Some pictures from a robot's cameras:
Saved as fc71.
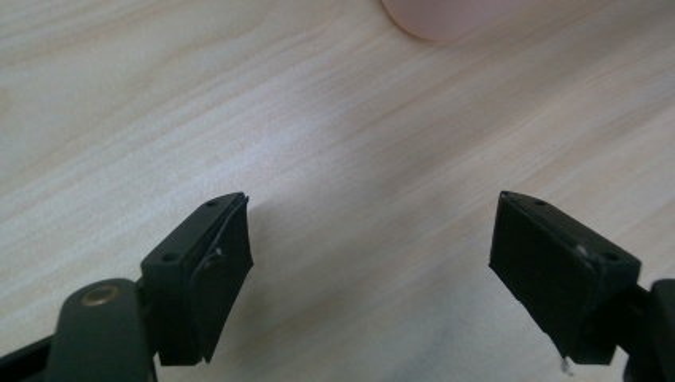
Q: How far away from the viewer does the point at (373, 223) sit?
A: Looks like 12.1 centimeters.
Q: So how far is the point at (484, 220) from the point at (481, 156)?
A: Around 2.4 centimeters, point to point.
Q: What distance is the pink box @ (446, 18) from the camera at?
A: It's about 11.3 centimeters away.
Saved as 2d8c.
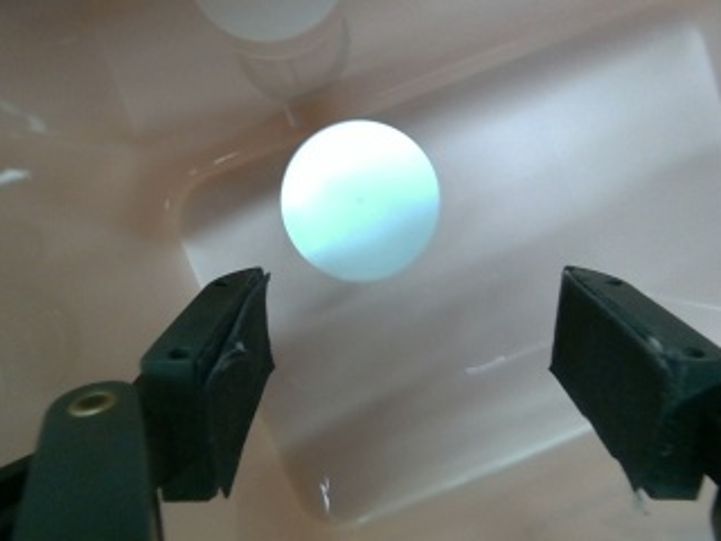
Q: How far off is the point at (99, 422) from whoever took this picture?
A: The point at (99, 422) sits about 6.3 centimeters away.
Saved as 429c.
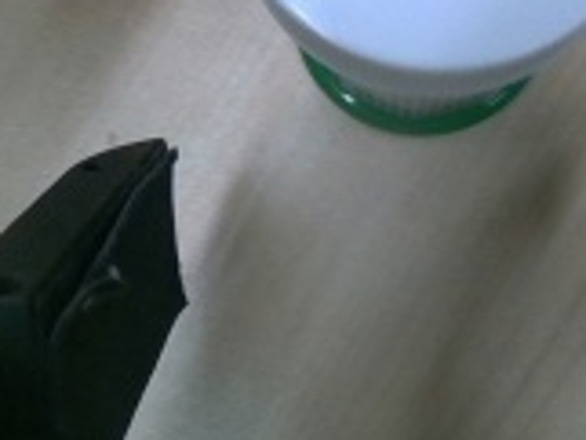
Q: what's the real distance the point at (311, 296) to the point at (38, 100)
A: About 5.3 centimeters apart.
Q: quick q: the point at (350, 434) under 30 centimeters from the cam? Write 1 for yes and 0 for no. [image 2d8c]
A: 1
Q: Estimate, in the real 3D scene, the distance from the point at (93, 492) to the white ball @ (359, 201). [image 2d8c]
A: About 8.5 centimeters, straight-line.
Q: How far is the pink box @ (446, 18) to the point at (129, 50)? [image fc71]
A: Estimated: 10.5 centimeters.
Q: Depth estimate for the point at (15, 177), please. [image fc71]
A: Estimated at 10.5 centimeters.
